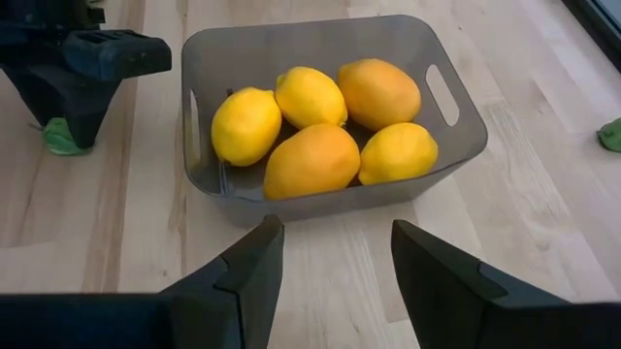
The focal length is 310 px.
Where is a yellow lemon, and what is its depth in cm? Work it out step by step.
Location: (309, 96)
Edges: (277, 99), (341, 94)
Apparent span = √((341 − 277)² + (99 − 94)²) = 64 px
Physical span ≈ 5.4 cm
Depth = focal length × physical span ÷ apparent span = 310 × 5.4 ÷ 64 = 26.2 cm
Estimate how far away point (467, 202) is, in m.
0.274
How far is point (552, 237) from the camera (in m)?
0.264
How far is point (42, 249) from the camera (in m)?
0.230
